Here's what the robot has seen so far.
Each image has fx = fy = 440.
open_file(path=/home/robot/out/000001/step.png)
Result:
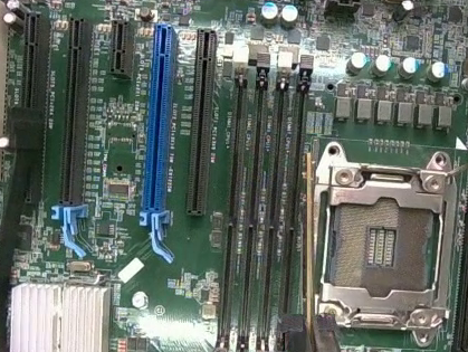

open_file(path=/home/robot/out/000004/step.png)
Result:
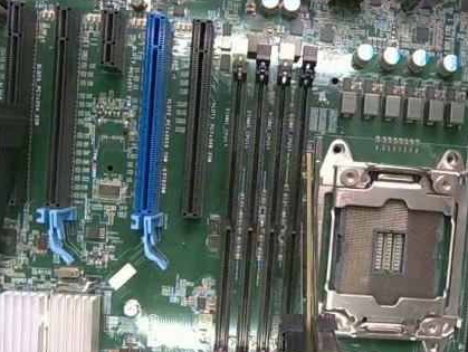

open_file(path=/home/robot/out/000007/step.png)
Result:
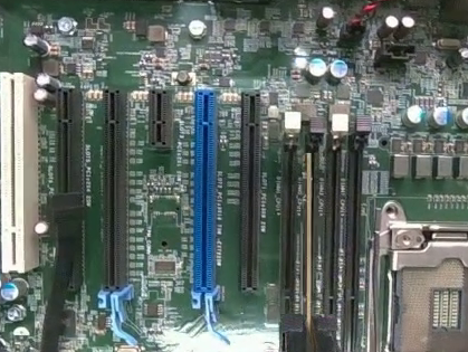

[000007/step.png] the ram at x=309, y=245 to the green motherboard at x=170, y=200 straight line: 68 mm
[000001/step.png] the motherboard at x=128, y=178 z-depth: 228 mm
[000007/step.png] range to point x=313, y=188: 202 mm
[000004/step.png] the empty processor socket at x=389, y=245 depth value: 206 mm
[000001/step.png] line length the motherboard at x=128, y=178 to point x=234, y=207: 55 mm
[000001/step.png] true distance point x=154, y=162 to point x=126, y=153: 17 mm
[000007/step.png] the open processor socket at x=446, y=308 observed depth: 201 mm
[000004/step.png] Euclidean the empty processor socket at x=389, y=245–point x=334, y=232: 28 mm
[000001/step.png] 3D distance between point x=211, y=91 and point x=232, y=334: 124 mm
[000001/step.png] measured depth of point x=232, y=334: 223 mm
